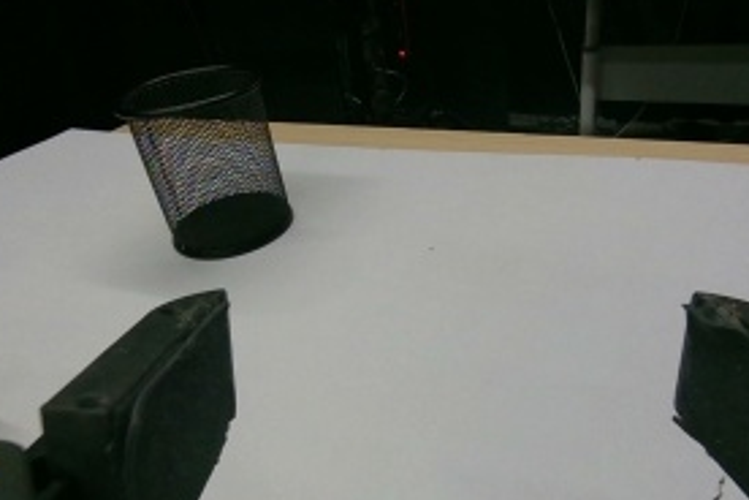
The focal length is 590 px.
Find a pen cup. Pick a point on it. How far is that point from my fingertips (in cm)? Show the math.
Where the fingertips would meet: pixel (450, 321), depth ≈ 11.2 cm
Pen cup: pixel (191, 112), depth ≈ 32.1 cm
Forward = object depth - fingertip depth = 32.1 - 11.2 = 20.9 cm
Right of the fingertips ≈ -12.5 cm
Down from the fingertips ≈ -10.2 cm
Total distance = √(forward² + right² + down²) = √(20.9² + (-12.5)² + (-10.2)²) = 26.4 cm
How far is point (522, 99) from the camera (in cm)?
205.8
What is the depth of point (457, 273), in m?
0.327
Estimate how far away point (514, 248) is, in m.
0.341
